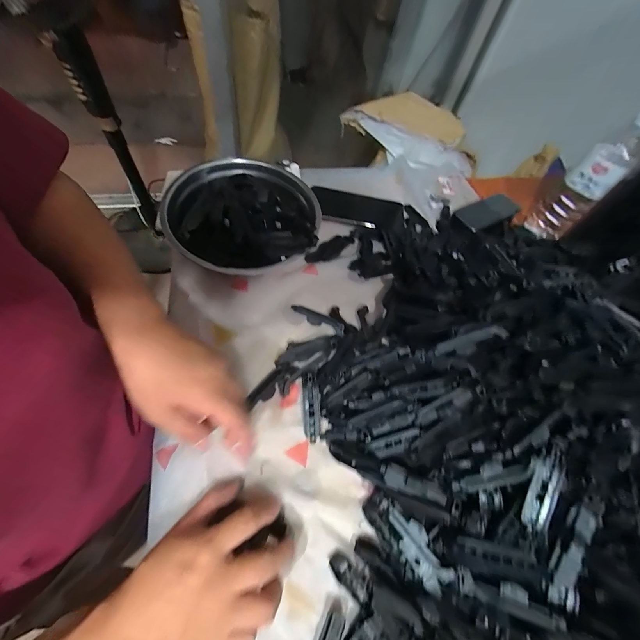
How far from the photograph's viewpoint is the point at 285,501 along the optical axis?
299 millimetres

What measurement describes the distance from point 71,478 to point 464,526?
1.098 ft

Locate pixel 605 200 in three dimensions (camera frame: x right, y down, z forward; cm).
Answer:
(43.1, -18.1, 45.9)

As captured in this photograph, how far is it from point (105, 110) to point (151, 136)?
950 mm

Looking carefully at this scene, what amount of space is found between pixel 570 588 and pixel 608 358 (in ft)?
0.659

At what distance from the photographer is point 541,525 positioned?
0.254 m

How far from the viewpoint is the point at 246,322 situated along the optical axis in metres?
0.390

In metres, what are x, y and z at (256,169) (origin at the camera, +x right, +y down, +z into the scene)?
(-0.095, -0.226, 0.456)

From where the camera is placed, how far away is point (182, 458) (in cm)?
30.2

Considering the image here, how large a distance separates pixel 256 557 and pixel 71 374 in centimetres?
20.2

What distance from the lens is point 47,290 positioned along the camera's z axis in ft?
0.677

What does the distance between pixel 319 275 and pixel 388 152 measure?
867mm

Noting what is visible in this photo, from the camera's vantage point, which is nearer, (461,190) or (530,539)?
(530,539)

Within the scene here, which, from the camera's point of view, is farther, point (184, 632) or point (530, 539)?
point (530, 539)

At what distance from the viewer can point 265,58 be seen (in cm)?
106.8

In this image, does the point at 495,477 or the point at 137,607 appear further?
the point at 495,477

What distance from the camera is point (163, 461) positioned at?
1.012ft

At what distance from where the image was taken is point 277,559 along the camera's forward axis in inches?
9.69

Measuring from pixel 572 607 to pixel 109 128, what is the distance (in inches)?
43.51

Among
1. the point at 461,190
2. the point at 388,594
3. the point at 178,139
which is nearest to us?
the point at 388,594

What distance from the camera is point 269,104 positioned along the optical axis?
1214 mm

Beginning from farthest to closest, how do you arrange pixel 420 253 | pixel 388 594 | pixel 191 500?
1. pixel 420 253
2. pixel 191 500
3. pixel 388 594

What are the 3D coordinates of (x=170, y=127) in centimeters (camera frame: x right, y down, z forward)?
(-74.0, -95.2, 150.1)
